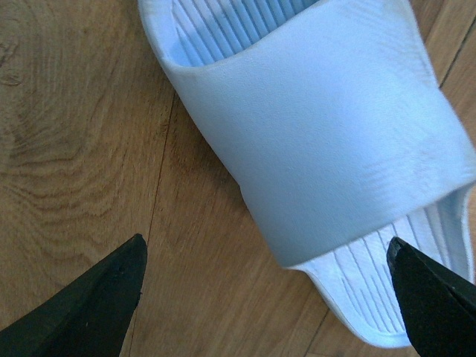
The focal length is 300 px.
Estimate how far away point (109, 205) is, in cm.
15.5
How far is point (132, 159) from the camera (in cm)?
14.6
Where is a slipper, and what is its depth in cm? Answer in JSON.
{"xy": [316, 100], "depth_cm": 9.0}
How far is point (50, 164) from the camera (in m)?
0.15
